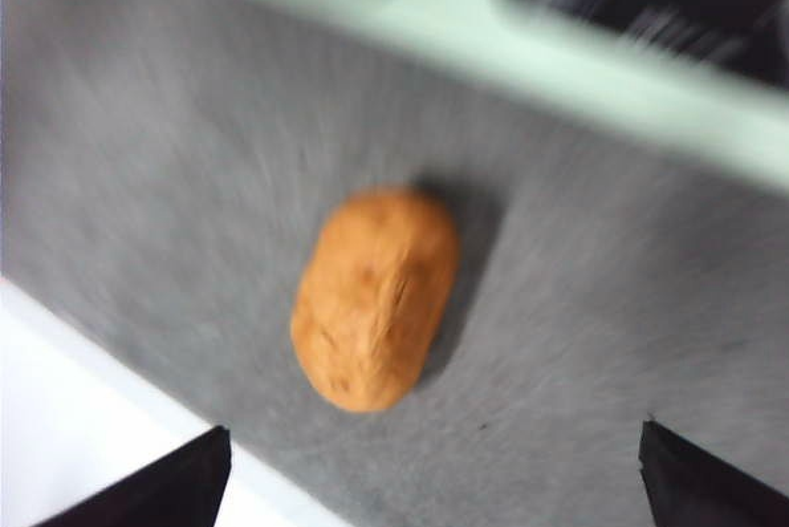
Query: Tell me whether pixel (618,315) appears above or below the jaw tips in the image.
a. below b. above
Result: b
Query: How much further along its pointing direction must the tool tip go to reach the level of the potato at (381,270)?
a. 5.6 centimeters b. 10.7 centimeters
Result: b
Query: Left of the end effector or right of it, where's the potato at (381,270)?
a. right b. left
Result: b
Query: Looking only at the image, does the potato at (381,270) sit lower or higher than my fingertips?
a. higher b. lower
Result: a
